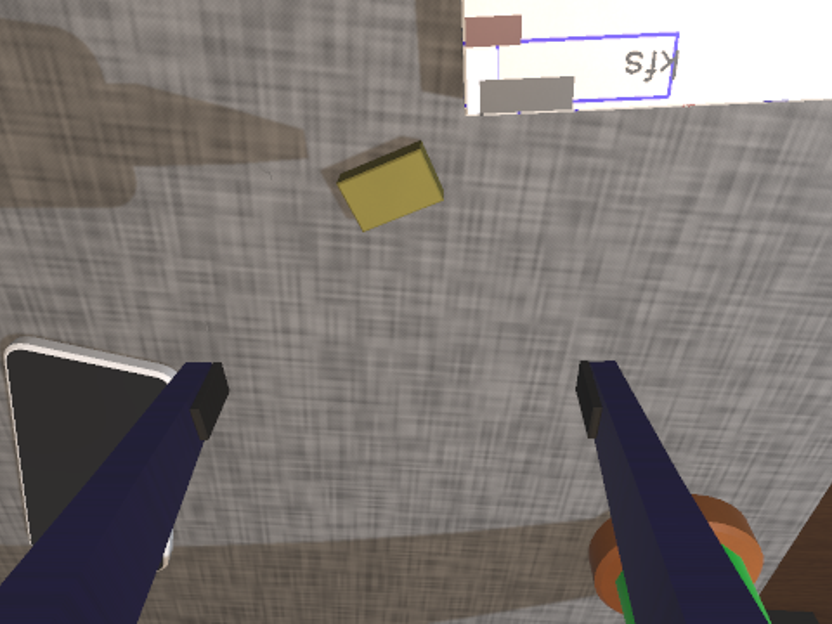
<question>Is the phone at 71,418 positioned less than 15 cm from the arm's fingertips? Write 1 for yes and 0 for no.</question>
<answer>0</answer>
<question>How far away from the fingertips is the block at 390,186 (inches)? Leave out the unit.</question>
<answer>4.0</answer>
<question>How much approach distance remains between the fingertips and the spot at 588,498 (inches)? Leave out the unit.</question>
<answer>4.2</answer>
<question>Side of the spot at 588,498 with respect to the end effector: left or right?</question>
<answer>right</answer>
